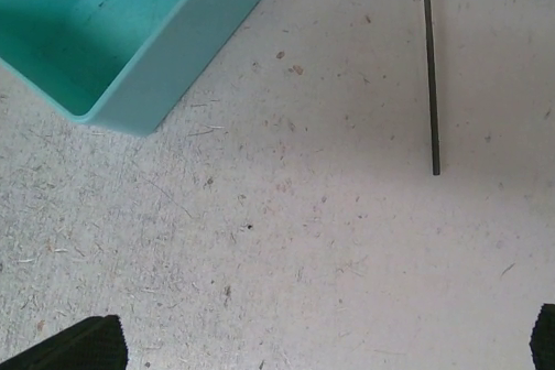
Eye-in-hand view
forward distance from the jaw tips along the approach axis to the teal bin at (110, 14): 21.7 cm
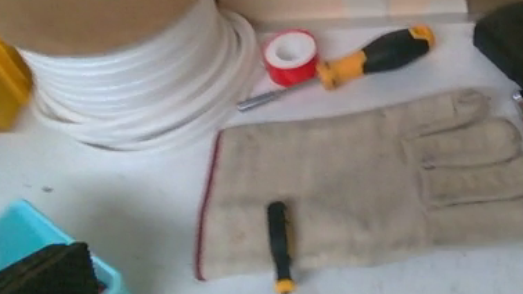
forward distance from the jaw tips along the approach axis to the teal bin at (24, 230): 20.0 cm
